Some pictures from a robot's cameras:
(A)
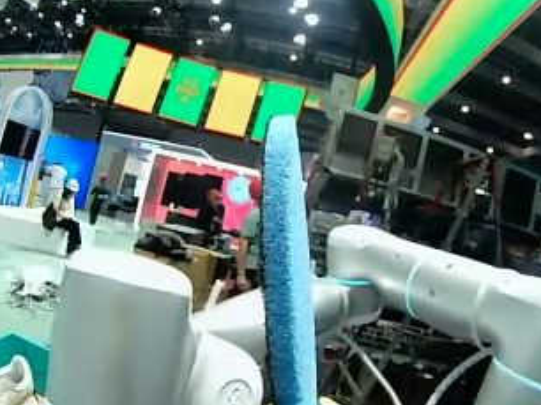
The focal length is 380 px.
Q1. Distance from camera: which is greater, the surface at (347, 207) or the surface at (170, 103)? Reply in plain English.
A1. Of the surface at (347, 207) and the surface at (170, 103), the one with the larger depth is the surface at (170, 103).

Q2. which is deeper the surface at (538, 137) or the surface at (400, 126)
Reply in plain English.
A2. Between the surface at (400, 126) and the surface at (538, 137), the one that lies farther from the camera is the surface at (538, 137).

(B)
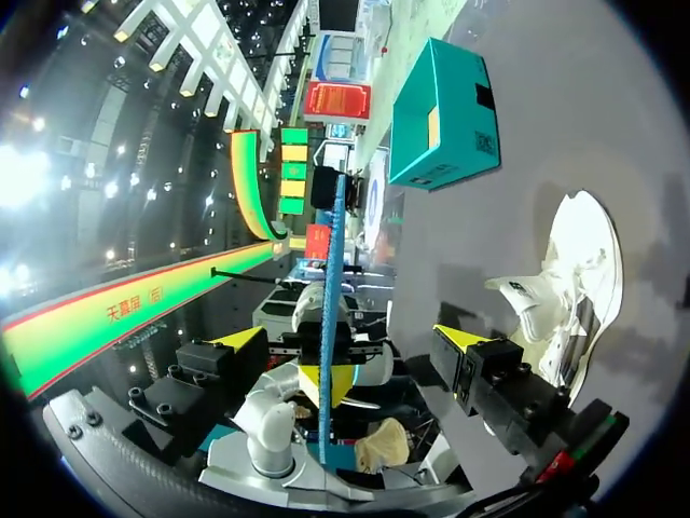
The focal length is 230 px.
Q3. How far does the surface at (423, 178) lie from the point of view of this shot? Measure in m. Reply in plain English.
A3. Along the camera's viewing axis, the surface at (423, 178) is 0.56m out.

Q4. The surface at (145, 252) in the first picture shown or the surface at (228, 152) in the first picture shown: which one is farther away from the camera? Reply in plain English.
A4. Comparing how far the surface at (145, 252) in the first picture shown and the surface at (228, 152) in the first picture shown are from the camera, the farther is the surface at (228, 152) in the first picture shown.

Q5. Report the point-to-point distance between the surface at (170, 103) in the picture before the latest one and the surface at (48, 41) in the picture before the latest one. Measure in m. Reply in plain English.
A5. The vector from the surface at (170, 103) in the picture before the latest one to the surface at (48, 41) in the picture before the latest one has a length of 3.78m.

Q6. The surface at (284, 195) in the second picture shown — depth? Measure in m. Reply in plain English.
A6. The surface at (284, 195) in the second picture shown sits 7.58m from the camera.

